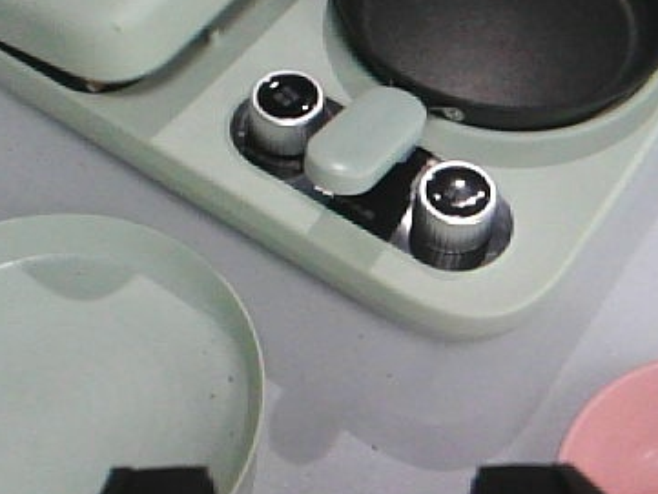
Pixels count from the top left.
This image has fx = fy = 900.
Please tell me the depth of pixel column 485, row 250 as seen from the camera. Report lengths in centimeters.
36.7 centimeters
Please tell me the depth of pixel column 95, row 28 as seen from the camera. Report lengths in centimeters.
37.2 centimeters
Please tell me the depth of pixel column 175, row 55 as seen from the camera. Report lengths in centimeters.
42.6 centimeters
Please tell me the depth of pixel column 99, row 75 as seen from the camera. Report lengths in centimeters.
38.6 centimeters
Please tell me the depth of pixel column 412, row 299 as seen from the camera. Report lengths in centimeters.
35.8 centimeters
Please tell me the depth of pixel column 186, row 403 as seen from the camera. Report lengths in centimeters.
38.6 centimeters
